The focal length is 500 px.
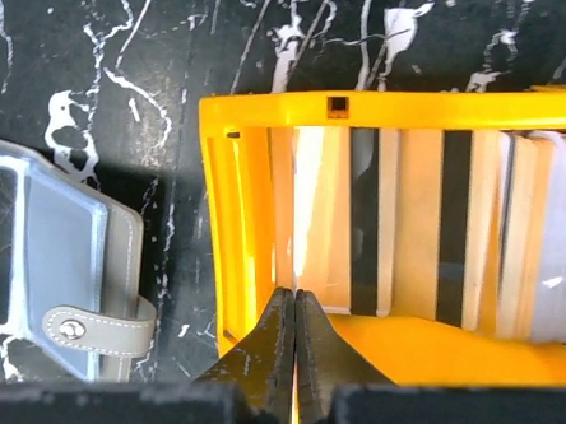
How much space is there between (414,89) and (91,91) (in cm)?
14.7

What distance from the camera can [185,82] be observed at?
0.230m

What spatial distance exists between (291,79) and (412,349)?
130 mm

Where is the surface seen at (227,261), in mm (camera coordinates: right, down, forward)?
(-23, 21, 212)

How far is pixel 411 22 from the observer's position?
21.4 cm

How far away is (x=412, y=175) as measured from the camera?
0.685 ft

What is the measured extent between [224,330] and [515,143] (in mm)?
146

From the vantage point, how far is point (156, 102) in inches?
9.22

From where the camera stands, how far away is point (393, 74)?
220 mm

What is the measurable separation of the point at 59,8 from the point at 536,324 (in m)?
0.255

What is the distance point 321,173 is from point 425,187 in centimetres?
4.4

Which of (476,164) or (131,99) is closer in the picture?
(476,164)

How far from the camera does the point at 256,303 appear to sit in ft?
0.696

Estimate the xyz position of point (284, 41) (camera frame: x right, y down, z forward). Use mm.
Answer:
(1, -74, 221)

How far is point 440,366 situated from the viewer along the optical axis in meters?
0.204

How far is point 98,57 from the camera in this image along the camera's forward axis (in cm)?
23.2

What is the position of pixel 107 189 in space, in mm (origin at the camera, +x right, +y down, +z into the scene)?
(-85, -11, 248)

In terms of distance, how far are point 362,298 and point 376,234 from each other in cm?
3.2

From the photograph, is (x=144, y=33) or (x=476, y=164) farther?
(x=144, y=33)

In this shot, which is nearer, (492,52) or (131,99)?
(492,52)

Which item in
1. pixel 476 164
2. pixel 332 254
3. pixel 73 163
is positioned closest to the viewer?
pixel 476 164

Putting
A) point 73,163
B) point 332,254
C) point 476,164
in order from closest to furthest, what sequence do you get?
point 476,164 < point 332,254 < point 73,163

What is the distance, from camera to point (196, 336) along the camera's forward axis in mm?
264
